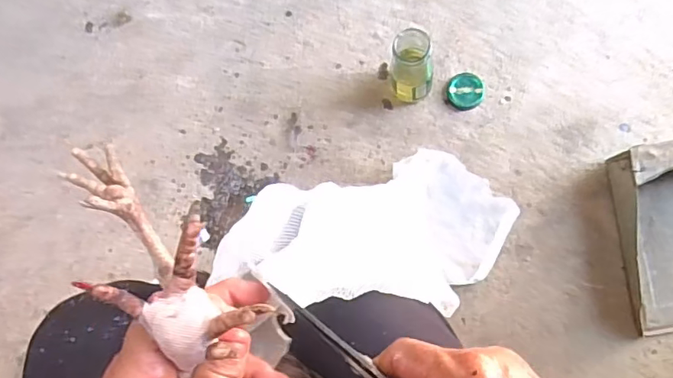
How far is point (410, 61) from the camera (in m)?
0.705
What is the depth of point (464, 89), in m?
0.774
